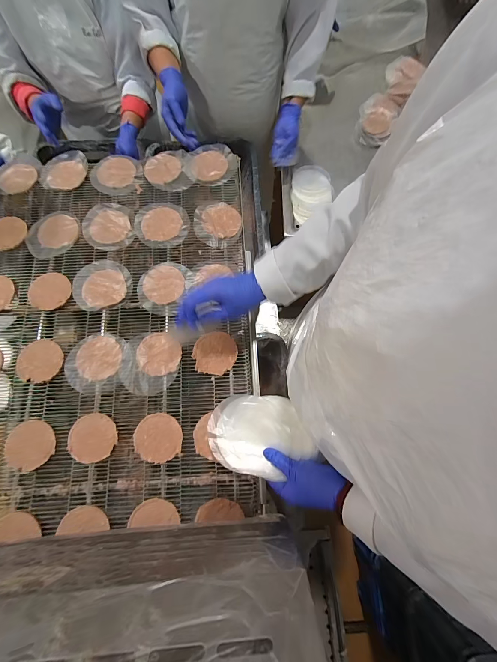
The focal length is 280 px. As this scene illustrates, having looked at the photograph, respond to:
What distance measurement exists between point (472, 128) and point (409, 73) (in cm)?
127.9

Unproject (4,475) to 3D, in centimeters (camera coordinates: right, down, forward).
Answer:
(-43.3, 25.7, 49.5)

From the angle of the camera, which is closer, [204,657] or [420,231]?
[420,231]

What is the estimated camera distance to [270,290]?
43.3 cm

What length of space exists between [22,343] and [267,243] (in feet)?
2.86

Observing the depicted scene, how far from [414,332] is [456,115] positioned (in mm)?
111

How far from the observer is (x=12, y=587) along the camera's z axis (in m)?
0.31

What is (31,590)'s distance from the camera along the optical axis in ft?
0.99

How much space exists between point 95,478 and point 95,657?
29.2cm

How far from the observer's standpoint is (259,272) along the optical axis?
17.14 inches

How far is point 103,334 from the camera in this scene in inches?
22.21

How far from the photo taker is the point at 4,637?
0.26 meters

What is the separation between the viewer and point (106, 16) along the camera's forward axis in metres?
0.71

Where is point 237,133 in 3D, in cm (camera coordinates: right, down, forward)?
(-3.8, -65.9, 92.8)

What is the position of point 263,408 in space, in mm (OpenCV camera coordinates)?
(24, 127, 456)

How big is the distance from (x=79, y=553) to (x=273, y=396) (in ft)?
1.09

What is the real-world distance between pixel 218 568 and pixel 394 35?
1.63 meters

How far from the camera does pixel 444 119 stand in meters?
0.15

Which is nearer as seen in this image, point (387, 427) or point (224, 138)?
point (387, 427)

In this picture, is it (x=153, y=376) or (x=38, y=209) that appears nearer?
(x=153, y=376)

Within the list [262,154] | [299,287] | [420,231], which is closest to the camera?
[420,231]

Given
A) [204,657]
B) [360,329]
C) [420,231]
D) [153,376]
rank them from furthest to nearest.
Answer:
1. [153,376]
2. [204,657]
3. [360,329]
4. [420,231]

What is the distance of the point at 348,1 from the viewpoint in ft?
3.45
